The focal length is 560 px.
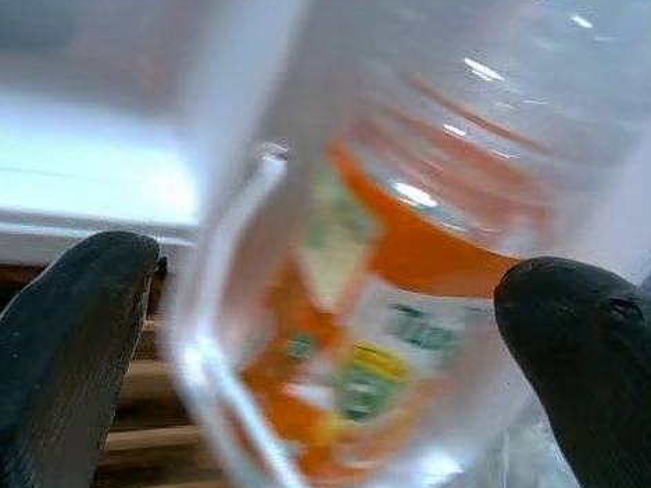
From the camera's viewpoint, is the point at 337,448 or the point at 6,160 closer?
the point at 337,448

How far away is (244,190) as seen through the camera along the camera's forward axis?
0.194m

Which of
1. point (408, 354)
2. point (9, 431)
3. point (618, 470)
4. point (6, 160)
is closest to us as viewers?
point (9, 431)

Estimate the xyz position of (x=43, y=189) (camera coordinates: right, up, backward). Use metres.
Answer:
(-0.149, 0.029, -0.287)

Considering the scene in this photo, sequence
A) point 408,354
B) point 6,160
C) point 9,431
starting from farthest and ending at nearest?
point 6,160, point 408,354, point 9,431

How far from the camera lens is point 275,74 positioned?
188mm

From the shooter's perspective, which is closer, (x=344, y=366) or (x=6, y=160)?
(x=344, y=366)

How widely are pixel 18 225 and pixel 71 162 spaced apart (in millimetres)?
62

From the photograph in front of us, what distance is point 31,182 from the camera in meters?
0.286

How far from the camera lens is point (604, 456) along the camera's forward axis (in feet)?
0.260

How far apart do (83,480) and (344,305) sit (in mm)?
83

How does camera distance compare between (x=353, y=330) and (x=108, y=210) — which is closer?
(x=353, y=330)

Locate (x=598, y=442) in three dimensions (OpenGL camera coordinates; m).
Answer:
(0.037, -0.027, -0.080)

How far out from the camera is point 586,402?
0.270 ft

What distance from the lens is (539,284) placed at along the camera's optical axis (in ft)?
0.300

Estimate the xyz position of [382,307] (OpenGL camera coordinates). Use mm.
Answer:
(14, -16, -145)

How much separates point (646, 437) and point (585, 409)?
13mm

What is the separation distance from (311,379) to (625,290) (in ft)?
0.319

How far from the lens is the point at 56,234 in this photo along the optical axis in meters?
0.267

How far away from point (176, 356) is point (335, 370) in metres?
0.093

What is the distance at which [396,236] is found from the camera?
137mm

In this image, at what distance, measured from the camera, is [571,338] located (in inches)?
3.27

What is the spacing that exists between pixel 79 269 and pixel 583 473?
0.255 feet
